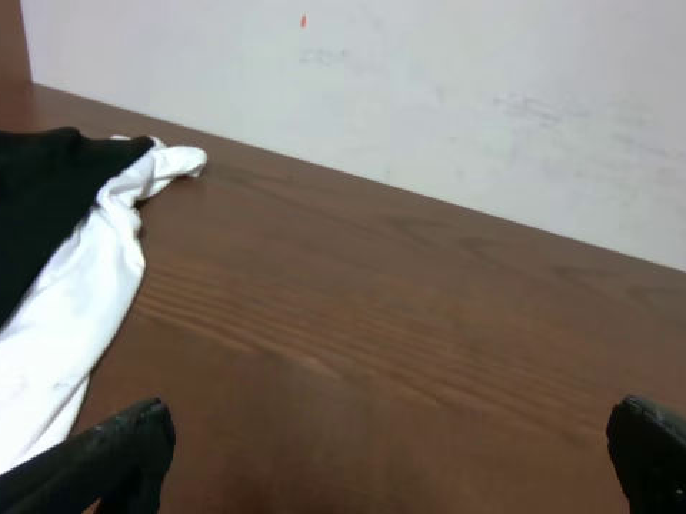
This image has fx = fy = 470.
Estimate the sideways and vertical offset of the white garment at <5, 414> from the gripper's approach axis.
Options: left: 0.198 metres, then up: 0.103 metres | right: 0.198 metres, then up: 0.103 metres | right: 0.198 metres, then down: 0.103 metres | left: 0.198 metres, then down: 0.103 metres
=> left: 0.198 metres, then down: 0.103 metres
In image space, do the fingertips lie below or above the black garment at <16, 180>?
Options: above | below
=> below
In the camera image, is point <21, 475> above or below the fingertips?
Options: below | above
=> below
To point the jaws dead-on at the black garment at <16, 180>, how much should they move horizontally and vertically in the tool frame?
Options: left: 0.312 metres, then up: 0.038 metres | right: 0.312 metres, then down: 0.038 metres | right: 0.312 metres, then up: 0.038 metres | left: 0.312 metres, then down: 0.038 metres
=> left: 0.312 metres, then down: 0.038 metres
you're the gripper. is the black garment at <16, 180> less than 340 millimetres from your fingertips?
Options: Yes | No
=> No
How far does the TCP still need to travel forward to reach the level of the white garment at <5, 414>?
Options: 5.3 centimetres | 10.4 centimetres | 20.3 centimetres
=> 10.4 centimetres
